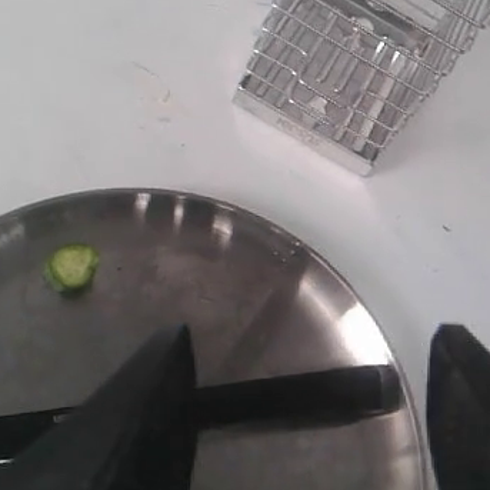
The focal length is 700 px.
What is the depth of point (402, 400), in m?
0.34
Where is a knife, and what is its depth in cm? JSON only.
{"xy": [337, 396], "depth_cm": 33.2}
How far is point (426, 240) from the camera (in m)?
0.41
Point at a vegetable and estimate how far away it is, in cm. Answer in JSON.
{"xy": [70, 269], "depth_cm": 32.4}
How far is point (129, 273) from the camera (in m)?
0.34
